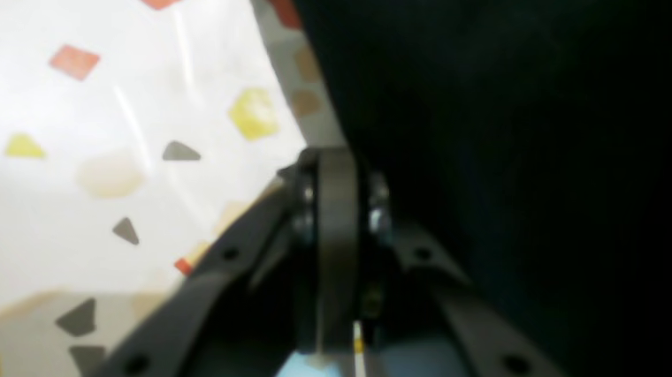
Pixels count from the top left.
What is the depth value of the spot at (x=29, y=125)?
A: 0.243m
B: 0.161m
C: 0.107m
C
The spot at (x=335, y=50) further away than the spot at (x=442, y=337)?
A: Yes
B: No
A
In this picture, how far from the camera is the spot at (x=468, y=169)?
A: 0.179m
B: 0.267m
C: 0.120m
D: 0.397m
C
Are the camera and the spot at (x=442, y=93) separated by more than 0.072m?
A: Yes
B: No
A
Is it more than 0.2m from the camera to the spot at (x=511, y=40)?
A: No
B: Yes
A
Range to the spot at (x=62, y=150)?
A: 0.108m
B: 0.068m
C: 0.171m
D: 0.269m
A
